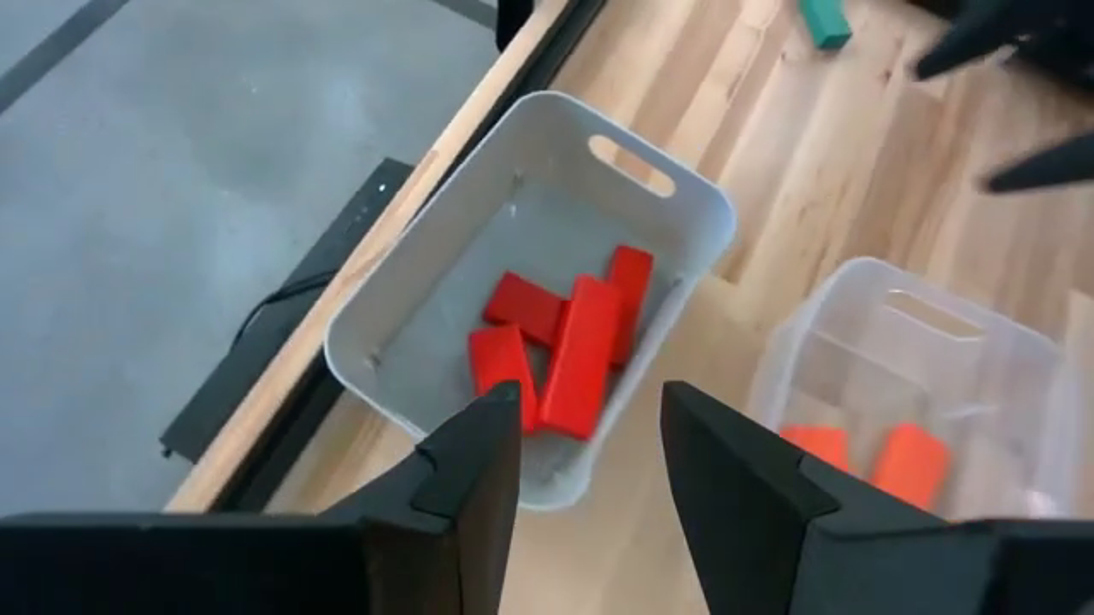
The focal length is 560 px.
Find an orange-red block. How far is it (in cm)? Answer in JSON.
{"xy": [496, 344], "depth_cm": 30.9}
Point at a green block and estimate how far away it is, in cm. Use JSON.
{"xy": [829, 33], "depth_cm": 43.6}
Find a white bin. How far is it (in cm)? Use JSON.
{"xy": [534, 212], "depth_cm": 36.4}
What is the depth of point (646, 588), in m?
0.304
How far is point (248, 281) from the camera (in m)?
1.138
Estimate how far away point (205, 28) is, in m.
1.321
